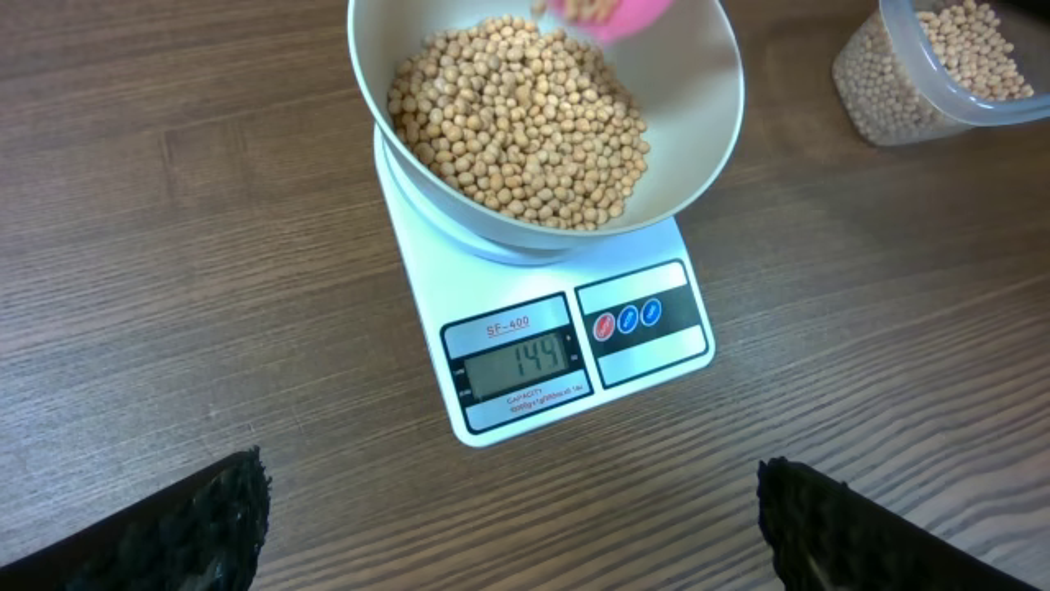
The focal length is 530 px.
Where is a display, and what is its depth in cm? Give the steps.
Location: (504, 368)
Edges: (469, 381), (564, 349)
Span in the image = sqrt((564 - 469)^2 + (381 - 349)^2) = 100 px
Physical span ≈ 5.1 cm
Depth = focal length * physical span / span in the image = 530 * 5.1 / 100 = 27.0 cm
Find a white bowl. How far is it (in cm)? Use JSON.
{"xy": [680, 71], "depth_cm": 26.3}
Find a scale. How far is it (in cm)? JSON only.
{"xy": [563, 329], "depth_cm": 27.5}
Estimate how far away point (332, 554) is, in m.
0.243
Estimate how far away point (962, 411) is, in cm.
34.2
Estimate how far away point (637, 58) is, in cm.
28.0
